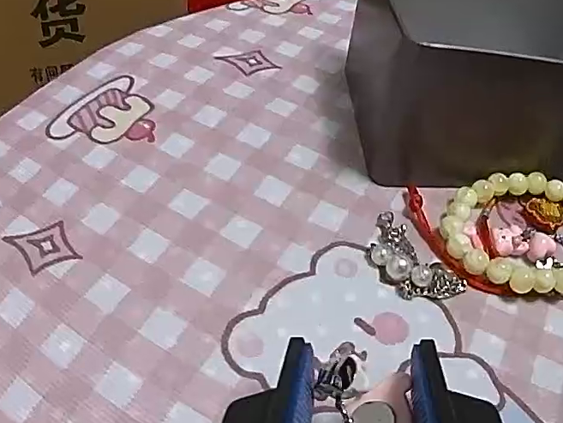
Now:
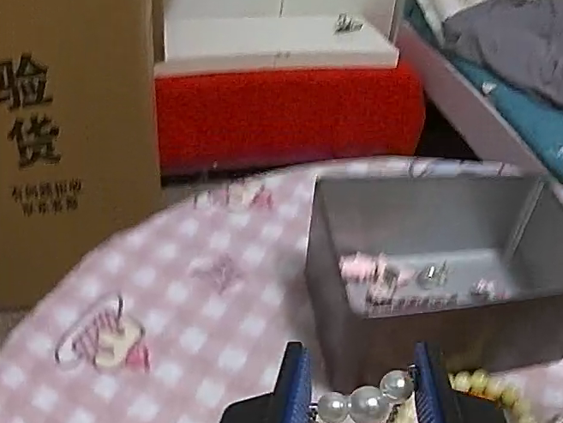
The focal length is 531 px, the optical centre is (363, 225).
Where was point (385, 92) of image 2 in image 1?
hidden
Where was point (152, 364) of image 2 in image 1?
[157, 137]
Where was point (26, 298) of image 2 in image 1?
hidden
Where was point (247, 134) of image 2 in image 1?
hidden
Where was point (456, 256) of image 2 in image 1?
hidden
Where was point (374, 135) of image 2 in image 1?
hidden
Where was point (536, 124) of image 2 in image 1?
out of view
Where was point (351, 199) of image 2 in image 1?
out of view
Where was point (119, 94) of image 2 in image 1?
out of view
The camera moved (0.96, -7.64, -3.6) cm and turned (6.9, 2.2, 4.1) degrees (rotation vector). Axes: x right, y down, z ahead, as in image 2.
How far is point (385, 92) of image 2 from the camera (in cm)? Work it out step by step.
Match in image 1: hidden, so can't triangulate
Depth by eye ~ 141.9 cm
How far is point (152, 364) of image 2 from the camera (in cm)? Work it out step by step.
Match in image 1: (157, 137)
Lens distortion: too large to triangulate
Depth by eye ~ 24.9 cm
